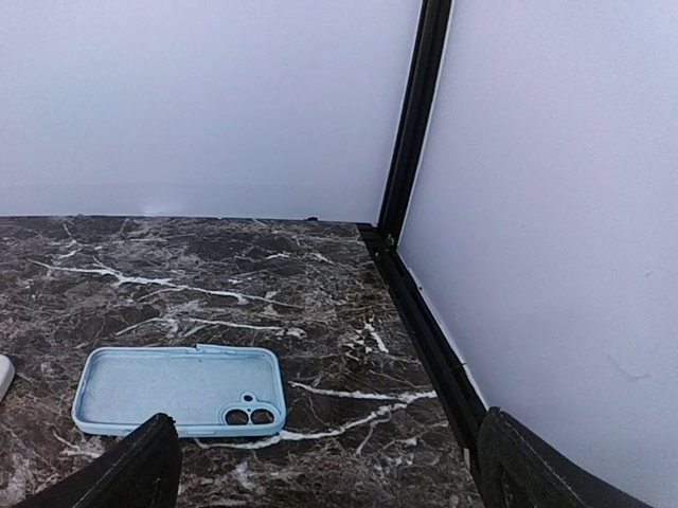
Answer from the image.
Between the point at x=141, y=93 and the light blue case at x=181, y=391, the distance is 37.6 cm.
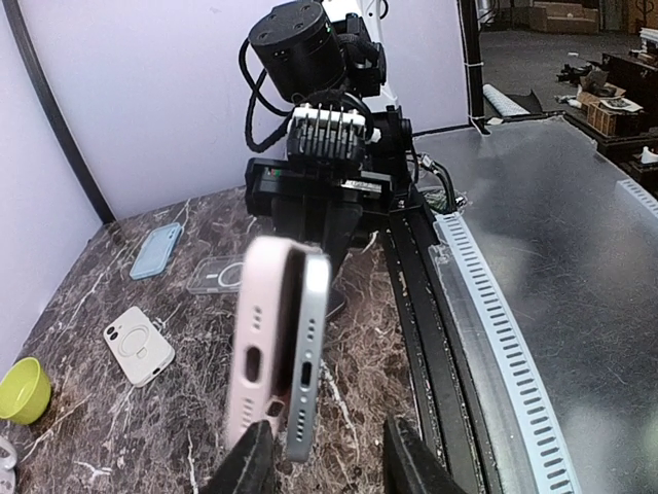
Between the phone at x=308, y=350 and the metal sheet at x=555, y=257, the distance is 42.8 cm.
